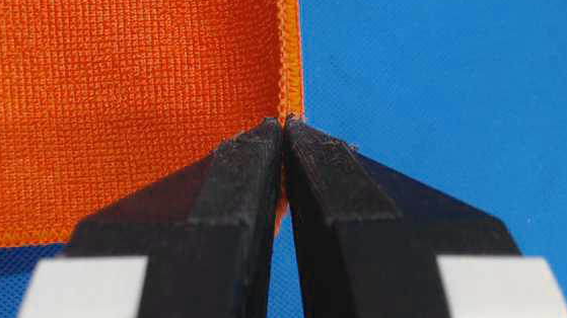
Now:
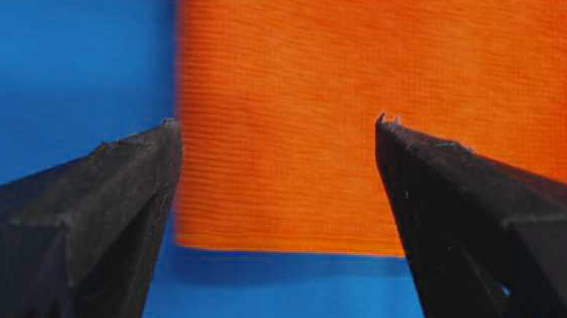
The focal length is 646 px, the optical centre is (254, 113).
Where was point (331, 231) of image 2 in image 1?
[5, 217]
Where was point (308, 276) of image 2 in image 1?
out of view
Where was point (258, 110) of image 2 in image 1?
out of view
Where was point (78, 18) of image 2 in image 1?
out of view
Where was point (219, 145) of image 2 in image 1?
out of view
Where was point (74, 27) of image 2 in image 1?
out of view
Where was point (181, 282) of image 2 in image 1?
out of view
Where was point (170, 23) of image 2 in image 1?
out of view
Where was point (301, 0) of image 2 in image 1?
out of view
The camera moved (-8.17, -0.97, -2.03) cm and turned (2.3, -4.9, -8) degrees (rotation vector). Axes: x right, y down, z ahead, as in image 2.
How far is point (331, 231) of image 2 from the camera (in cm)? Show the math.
Same point in image 1: (5, 217)
Lens distortion: small
Without the rotation = (5, 217) rotated by (-2.3, 4.9, 8) degrees = (52, 209)
Disparity in x = 52 - 331 = -279 px
Pixels from centre = 52 - 254 = -202 px
Depth = (focal length · move right - pixels from centre · move ahead) / disparity = (646 · (-8.17) - (-202) · (-2.03)) / (-279) = (-5277.82 - 410.06) / (-279) = -5687.88 / (-279) = 20.4 cm
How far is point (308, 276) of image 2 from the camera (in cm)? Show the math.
Same point in image 1: out of view, so can't triangulate
Estimated depth ≈ 20.9 cm
